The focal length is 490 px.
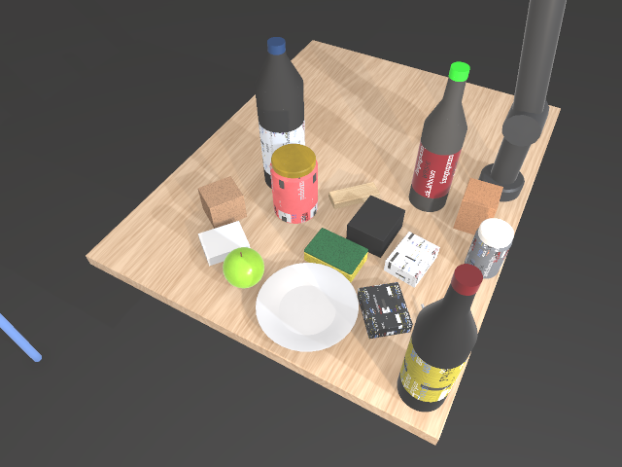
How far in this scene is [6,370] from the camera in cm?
172.7

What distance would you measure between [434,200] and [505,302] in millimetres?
1112

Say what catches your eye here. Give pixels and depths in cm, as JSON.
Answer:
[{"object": "jar", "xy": [294, 183], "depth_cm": 87.4}, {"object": "box", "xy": [223, 201], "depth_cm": 92.1}]

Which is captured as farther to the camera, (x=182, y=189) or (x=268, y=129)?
(x=182, y=189)

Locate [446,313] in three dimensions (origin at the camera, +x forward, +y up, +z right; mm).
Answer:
(561, -92, 156)

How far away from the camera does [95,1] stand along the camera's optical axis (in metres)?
3.531

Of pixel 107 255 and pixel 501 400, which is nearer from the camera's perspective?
pixel 107 255

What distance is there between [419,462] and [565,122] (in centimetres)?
197.3

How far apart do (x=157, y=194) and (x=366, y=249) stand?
0.458 meters

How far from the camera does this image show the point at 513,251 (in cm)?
204.5

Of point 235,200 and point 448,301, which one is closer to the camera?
point 448,301

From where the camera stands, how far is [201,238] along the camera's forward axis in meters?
0.913

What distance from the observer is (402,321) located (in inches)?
31.21

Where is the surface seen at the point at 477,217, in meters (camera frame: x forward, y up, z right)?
(0.907, 0.030, 0.310)

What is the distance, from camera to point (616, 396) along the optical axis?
1648 millimetres

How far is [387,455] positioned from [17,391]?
1266mm

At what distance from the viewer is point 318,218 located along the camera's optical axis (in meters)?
0.975

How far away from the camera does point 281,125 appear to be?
0.891m
